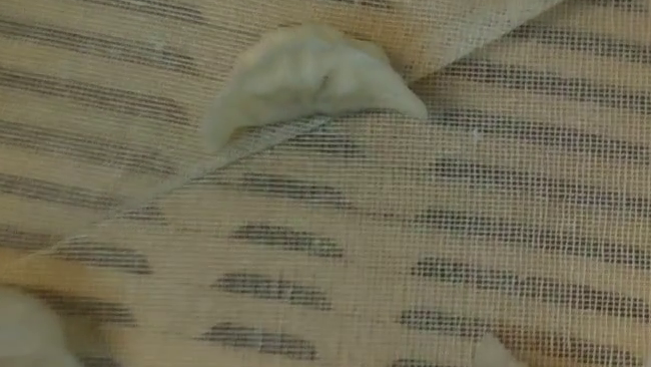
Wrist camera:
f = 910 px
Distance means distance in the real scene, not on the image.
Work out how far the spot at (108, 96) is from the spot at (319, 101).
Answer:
2.3 in.
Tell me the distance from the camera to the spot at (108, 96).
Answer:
10.0 in.
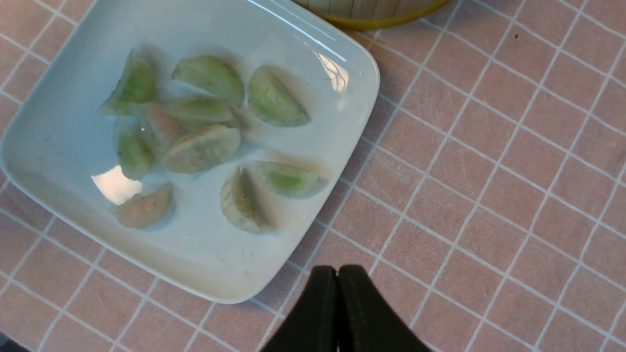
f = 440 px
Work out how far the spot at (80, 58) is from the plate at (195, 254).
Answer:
7.3 in.
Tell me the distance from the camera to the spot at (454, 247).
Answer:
14.2 in.
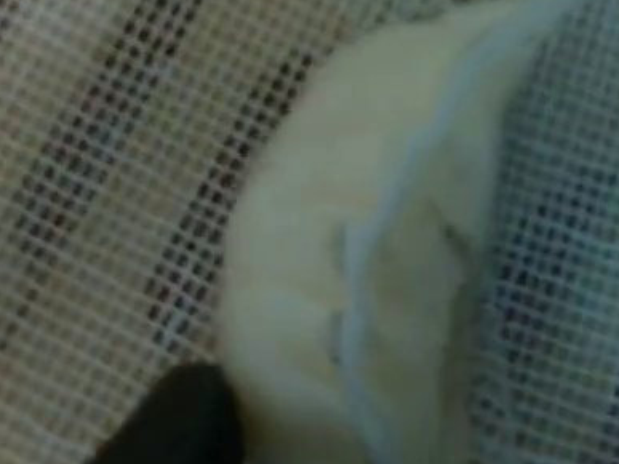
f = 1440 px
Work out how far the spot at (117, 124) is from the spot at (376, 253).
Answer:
1.2 in.
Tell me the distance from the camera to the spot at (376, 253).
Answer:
4.3 in.
